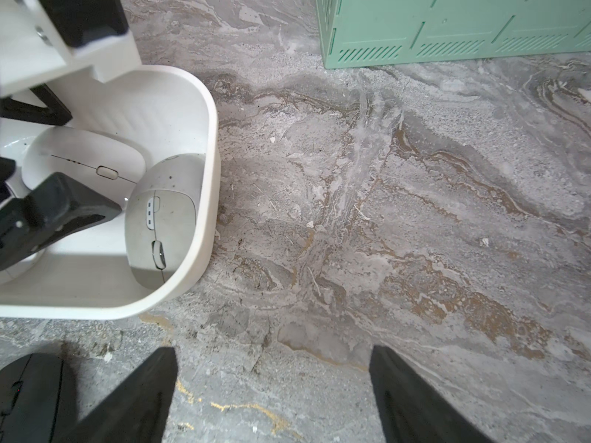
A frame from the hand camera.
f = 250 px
Question: Find any box and give the pixel. If something is missing from the image, reply "absent".
Answer: [211, 173]

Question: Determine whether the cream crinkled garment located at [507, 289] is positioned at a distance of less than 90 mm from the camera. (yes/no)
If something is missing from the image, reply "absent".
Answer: absent

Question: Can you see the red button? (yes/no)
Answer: no

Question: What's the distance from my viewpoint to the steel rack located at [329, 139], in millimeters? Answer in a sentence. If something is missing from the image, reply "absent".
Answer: absent

Question: At which pixel can you see the table, and how far away, in millimeters? If something is missing from the image, reply "absent".
Answer: [434, 230], 220 mm

